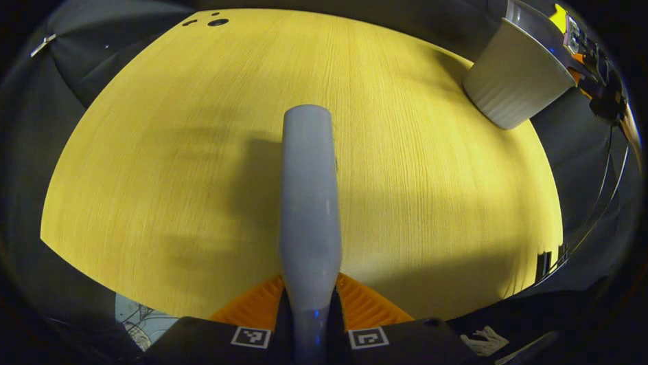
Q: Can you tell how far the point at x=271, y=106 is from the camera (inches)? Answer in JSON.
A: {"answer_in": 8.9}
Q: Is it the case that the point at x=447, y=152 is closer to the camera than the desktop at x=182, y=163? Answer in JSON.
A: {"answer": false}
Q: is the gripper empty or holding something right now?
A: It's holding a long grey object.
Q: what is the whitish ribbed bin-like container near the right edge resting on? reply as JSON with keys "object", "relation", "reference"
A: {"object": "whitish container", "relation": "on", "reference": "table"}
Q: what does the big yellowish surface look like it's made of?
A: Wood or wood-look laminate
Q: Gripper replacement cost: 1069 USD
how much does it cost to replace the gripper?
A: 1069 USD
